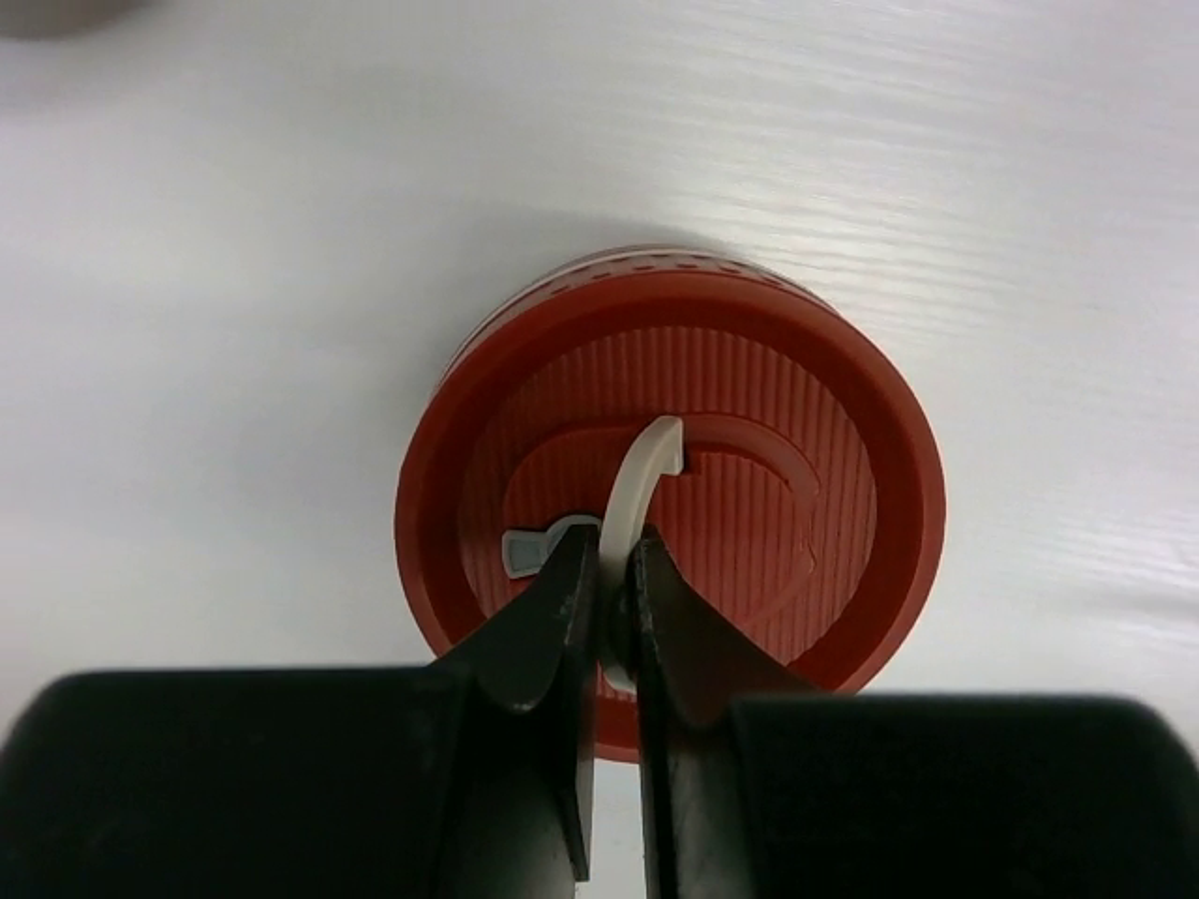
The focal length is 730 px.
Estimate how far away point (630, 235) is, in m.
0.19
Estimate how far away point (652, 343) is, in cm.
13.9
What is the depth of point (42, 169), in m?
0.18
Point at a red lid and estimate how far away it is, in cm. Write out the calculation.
Position in the image: (800, 519)
Edge pixels: (414, 438), (944, 487)
Size in the image = √((944 − 414)² + (487 − 438)²) = 532 px
Real size ≈ 10.6 cm
Depth = focal length × real size / size in the image = 730 × 10.6 / 532 = 14.5 cm
